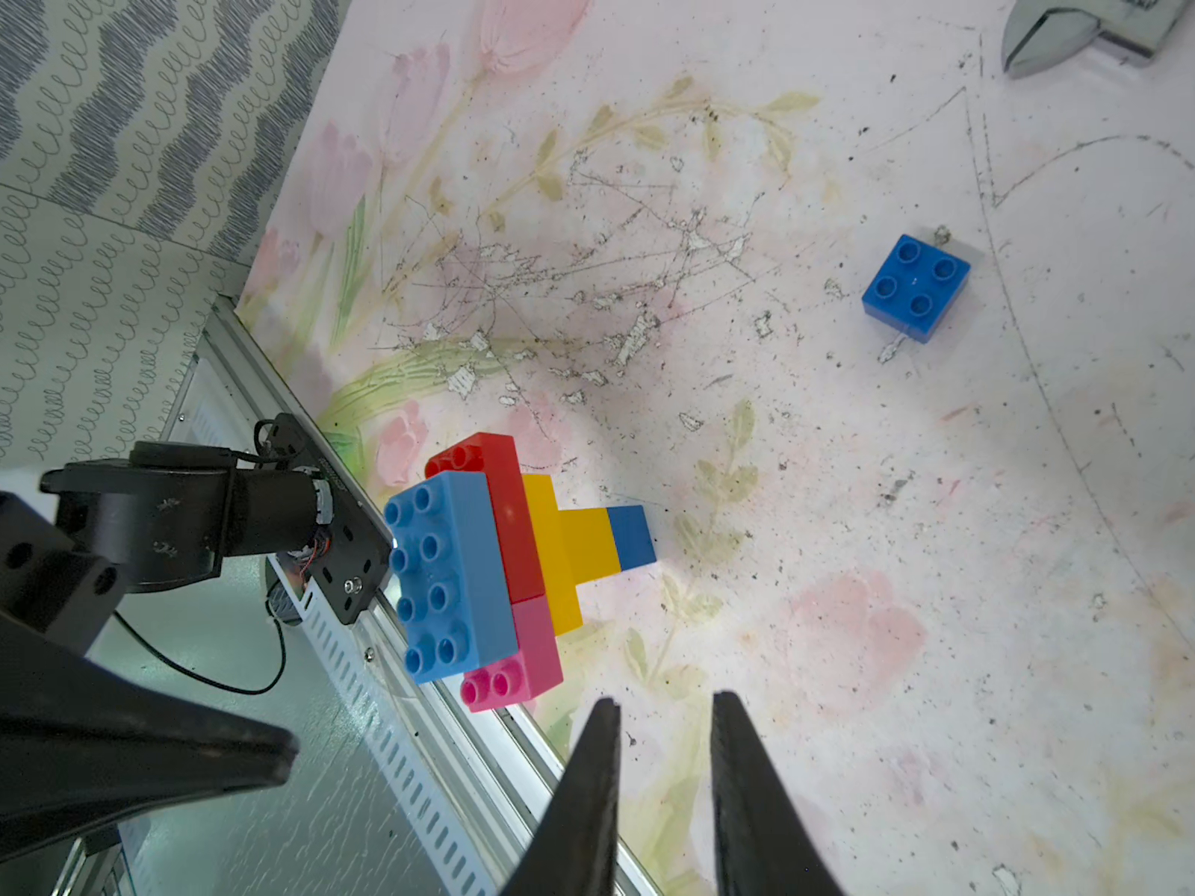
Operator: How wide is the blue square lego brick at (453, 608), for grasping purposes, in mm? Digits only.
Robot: 36
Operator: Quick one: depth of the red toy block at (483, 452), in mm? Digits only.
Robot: 206
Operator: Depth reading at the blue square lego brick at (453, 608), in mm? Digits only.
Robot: 171
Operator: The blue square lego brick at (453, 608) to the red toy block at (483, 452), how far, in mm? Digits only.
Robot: 59
